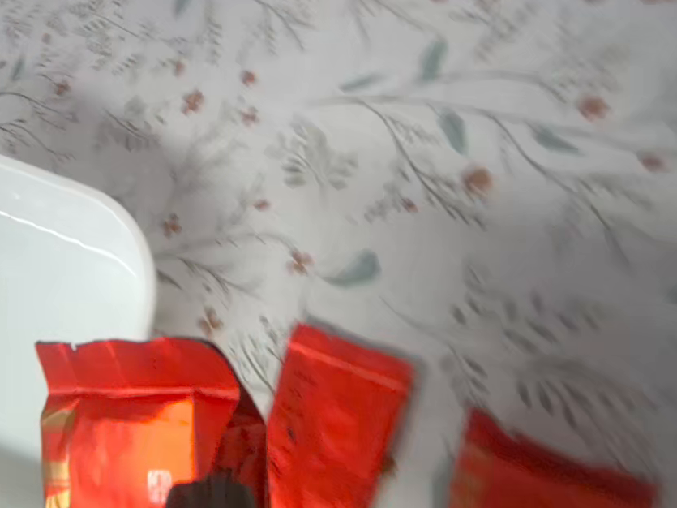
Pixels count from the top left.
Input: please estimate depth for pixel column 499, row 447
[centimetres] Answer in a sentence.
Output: Relative to the camera, pixel column 499, row 447 sits at a depth of 20.6 centimetres.
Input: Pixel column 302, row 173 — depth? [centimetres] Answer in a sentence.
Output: In camera coordinates, pixel column 302, row 173 has a depth of 29.2 centimetres.
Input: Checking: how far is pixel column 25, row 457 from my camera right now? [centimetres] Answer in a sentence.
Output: Pixel column 25, row 457 lies at roughly 25.8 centimetres from the camera.
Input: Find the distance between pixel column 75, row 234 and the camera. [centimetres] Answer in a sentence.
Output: Pixel column 75, row 234 sits 27.0 centimetres from the camera.
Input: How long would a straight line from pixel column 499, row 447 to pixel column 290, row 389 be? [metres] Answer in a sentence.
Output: Pixel column 499, row 447 and pixel column 290, row 389 sit about 0.083 metres from each other.
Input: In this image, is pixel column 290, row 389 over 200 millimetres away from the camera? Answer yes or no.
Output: yes
